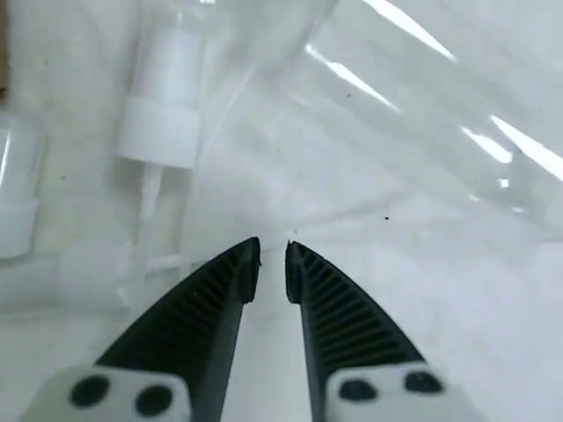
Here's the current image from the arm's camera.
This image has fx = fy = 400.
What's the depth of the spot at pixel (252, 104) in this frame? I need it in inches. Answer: 5.4
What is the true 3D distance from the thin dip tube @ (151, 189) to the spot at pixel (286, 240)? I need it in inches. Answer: 2.1
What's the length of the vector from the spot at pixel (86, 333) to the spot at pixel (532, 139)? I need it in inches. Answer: 7.2
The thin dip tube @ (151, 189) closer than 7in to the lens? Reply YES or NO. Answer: YES
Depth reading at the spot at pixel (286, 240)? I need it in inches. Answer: 5.9
